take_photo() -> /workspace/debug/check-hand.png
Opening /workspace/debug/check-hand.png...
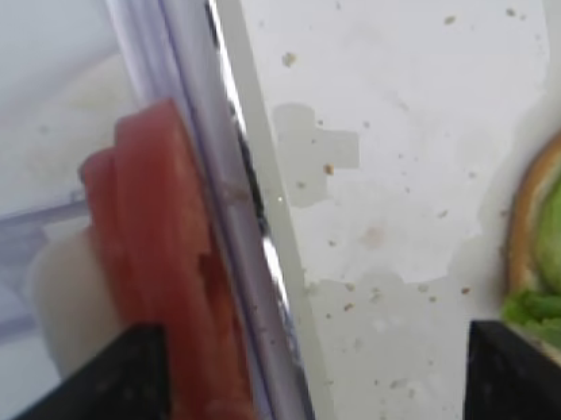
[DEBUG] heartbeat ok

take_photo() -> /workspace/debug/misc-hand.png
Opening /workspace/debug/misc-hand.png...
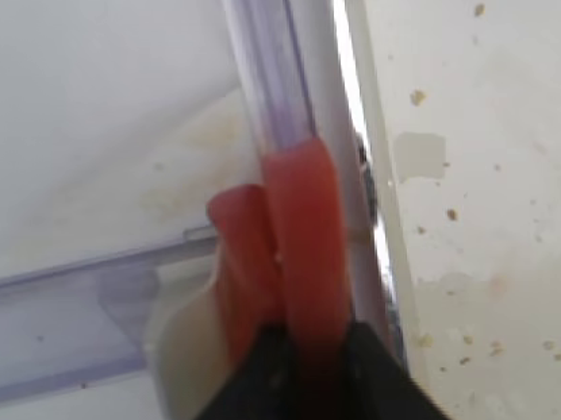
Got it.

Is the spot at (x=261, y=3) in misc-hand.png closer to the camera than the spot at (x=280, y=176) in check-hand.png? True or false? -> True
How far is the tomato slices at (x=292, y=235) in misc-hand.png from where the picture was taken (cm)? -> 11.0
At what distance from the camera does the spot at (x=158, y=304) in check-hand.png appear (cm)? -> 12.8
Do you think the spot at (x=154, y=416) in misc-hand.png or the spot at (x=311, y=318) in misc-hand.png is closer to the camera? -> spot at (x=311, y=318) in misc-hand.png
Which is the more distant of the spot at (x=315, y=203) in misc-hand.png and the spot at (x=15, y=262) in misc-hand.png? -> spot at (x=15, y=262) in misc-hand.png
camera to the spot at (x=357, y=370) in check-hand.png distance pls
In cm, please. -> 21.1
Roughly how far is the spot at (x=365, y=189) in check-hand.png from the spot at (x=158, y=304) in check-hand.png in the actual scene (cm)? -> 8.6
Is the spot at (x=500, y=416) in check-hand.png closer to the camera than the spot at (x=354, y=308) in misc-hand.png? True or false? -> True
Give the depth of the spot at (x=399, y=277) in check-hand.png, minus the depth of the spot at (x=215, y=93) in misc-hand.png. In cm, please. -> 3.8
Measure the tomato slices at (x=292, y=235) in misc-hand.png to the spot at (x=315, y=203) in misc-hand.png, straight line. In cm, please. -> 0.7
